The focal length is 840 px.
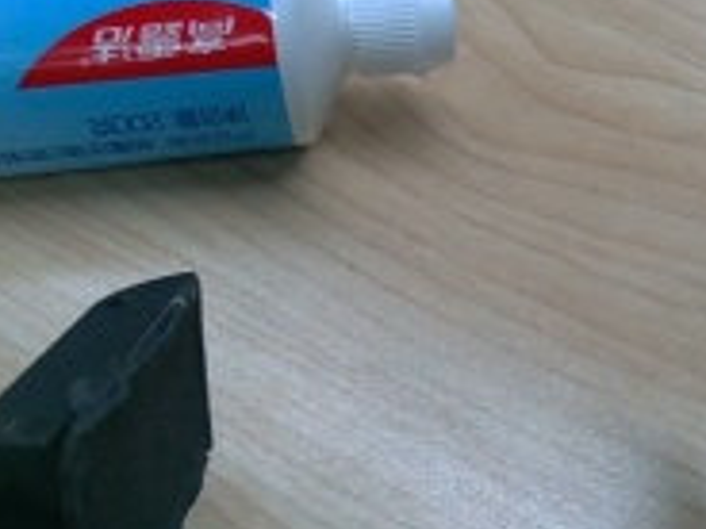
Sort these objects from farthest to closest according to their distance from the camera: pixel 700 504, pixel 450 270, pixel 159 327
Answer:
1. pixel 450 270
2. pixel 700 504
3. pixel 159 327

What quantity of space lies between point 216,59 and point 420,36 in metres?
0.032

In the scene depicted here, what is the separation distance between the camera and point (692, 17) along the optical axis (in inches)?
6.49

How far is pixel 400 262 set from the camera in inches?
5.42

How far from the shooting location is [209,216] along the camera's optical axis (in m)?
0.144

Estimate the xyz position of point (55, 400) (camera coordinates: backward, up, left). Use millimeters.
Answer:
(-70, -11, 24)

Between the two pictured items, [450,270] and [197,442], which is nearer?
[197,442]

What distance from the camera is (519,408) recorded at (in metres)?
0.124

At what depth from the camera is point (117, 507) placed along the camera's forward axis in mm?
72

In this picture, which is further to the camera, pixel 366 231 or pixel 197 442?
pixel 366 231

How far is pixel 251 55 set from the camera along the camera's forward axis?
123 mm

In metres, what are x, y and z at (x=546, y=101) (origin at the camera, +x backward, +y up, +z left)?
(-0.155, 0.031, -0.037)

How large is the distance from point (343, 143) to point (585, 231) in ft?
0.150

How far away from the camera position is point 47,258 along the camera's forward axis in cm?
14.1

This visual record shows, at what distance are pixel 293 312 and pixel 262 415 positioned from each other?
1.8 centimetres

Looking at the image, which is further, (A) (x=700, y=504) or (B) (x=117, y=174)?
(B) (x=117, y=174)

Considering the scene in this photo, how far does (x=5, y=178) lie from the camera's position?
0.150 m

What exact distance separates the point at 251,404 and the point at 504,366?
3.9 centimetres

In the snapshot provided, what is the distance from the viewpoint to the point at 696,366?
0.125 metres

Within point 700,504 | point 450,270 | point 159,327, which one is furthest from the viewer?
point 450,270

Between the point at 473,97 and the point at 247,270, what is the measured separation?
54 mm

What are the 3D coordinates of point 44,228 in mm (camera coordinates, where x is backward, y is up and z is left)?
(-145, 6, 51)

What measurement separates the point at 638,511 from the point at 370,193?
0.068m
